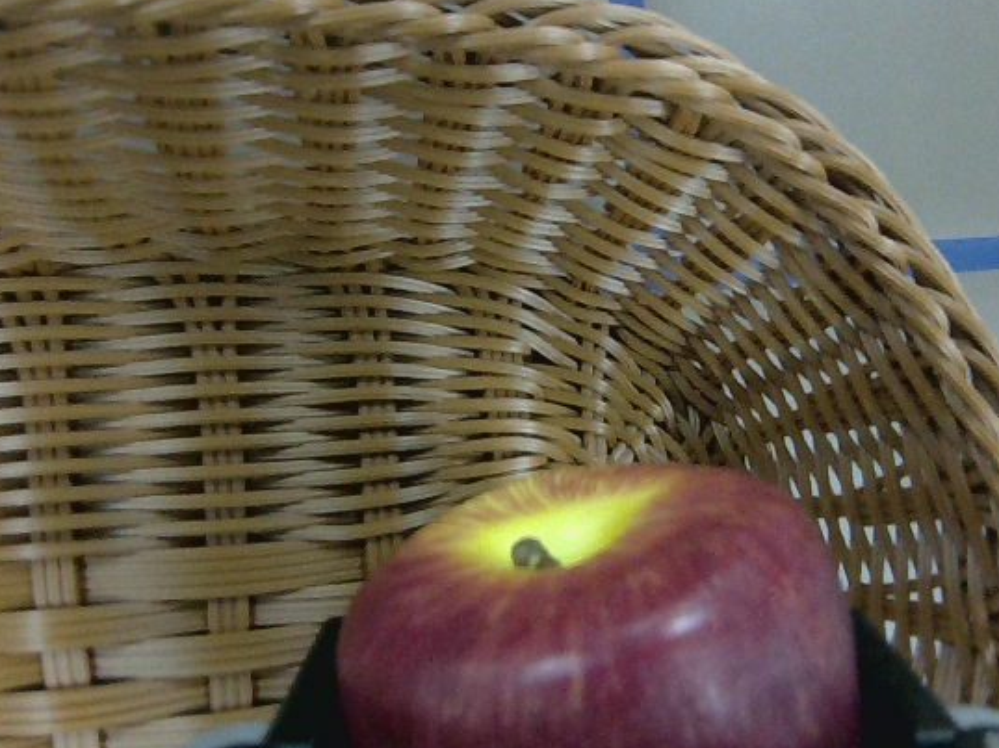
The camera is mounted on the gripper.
Q: The apple at <606, 620> — depth?
A: 11.9 cm.
Q: how far up or down should you move the gripper, in its own frame, to line up on the apple at <606, 620>?
A: 2.2 cm up.
